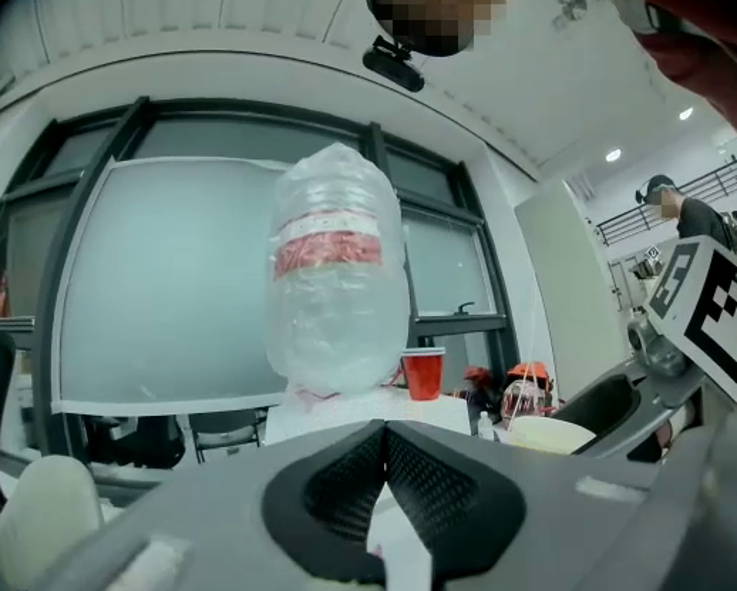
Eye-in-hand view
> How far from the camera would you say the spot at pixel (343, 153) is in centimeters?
37.0 centimetres
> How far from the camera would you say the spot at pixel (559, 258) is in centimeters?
105.3 centimetres
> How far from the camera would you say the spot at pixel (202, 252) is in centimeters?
80.2 centimetres
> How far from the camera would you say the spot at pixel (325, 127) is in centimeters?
134.9 centimetres
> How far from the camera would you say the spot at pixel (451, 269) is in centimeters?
132.7 centimetres
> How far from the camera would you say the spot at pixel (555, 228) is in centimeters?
107.8 centimetres
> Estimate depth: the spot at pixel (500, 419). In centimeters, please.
97.6 centimetres
